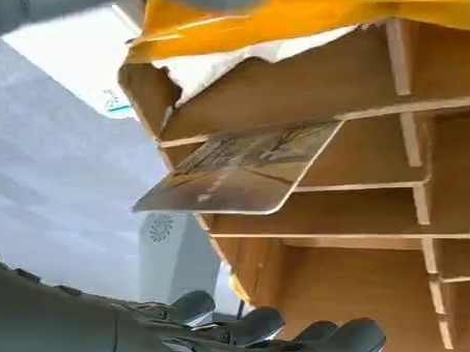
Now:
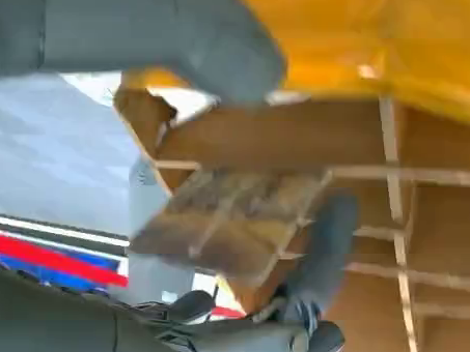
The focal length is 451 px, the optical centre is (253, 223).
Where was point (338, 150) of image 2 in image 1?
[348, 97]
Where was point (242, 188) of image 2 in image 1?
[251, 146]
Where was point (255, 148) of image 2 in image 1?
[262, 110]
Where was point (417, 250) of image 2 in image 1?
[440, 208]
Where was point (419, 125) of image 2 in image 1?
[430, 59]
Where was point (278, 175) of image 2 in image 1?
[287, 130]
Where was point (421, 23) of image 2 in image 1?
out of view
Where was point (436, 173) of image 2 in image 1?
[453, 100]
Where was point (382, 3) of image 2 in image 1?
out of view
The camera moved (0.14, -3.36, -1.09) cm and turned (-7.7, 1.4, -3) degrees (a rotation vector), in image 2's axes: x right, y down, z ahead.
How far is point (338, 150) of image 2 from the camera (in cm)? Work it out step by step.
Match in image 1: (348, 97)
Lens distortion: small
Without the rotation = (348, 97) rotated by (7.7, -1.4, 3) degrees = (349, 35)
Shift in y = 35 − 150 = -115 px
Pixels from centre = 35 − 223 = -188 px
Depth = (focal length × move down − pixels from centre × move ahead) ÷ shift = (451 × (-3.36) − (-188) × (-1.09)) ÷ (-115) = (-1515.36 − 204.92) ÷ (-115) = -1720.28 ÷ (-115) = 15.0 cm
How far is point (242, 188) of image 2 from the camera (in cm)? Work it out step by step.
Match in image 1: (251, 146)
Lens distortion: small
Without the rotation = (251, 146) rotated by (7.7, -1.4, 3) degrees = (246, 81)
Shift in y = 81 − 188 = -107 px
Pixels from centre = 81 − 223 = -142 px
Depth = (focal length × move down − pixels from centre × move ahead) ÷ shift = (451 × (-3.36) − (-142) × (-1.09)) ÷ (-107) = (-1515.36 − 154.78) ÷ (-107) = -1670.14 ÷ (-107) = 15.6 cm
